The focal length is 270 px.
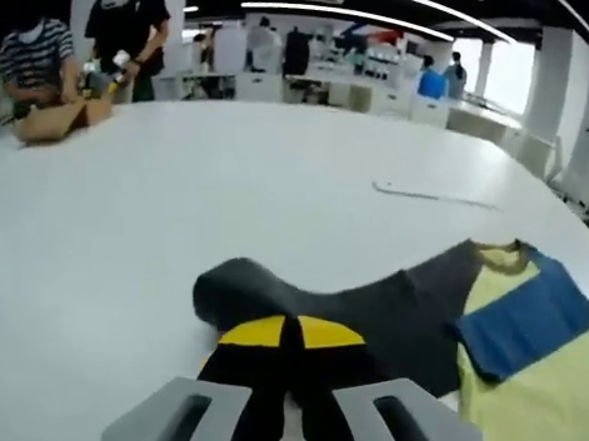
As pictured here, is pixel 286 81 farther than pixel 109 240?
Yes

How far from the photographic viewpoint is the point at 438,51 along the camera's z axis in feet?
15.107

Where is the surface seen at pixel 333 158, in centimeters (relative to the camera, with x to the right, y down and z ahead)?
(8.1, -12.9, 53.8)

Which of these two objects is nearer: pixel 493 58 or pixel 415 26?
pixel 493 58

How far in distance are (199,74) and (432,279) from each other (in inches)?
94.65

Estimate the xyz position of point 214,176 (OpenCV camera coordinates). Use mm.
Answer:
(-135, -73, 430)

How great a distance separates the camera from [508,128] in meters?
1.982

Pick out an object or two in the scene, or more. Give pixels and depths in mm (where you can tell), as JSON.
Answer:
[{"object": "white table", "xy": [66, 236], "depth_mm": 272}, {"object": "cardboard box", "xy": [54, 116]}]

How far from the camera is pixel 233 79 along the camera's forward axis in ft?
6.737

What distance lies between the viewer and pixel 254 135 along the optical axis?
61.8 cm

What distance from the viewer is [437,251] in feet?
1.033

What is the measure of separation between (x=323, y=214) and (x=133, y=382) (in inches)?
11.97

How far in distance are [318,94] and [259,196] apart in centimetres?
450.9

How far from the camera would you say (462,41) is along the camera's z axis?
4.184 metres

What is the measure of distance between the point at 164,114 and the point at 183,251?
2.283 feet

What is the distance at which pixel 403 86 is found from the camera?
2034 millimetres

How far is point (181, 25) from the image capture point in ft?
7.570

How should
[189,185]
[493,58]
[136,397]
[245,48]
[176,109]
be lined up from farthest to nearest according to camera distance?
[493,58] > [245,48] > [176,109] > [189,185] > [136,397]
